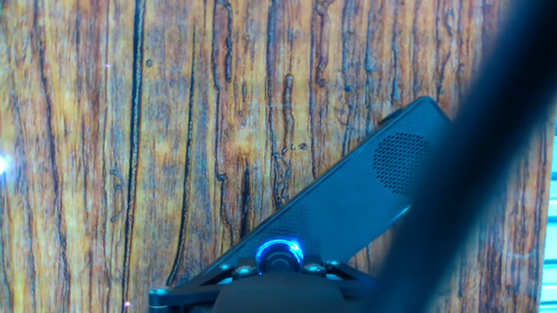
The estimated depth of the point at (33, 299) from the camera is 330 mm.
From the look of it, the point at (466, 96) is 330 mm from the camera.
Measured from the camera, the point at (285, 175) is 334 mm away.
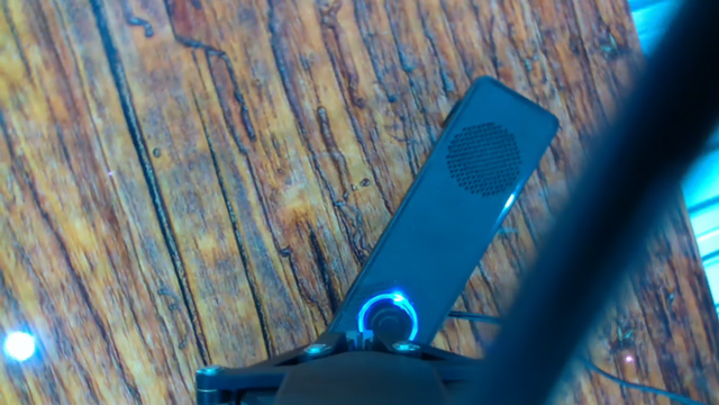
The estimated depth of the point at (445, 312) from the camera is 308 mm.
From the look of it, the point at (508, 335) is 362 mm from the camera.
Measured from the camera, the point at (399, 128) is 352 mm away.
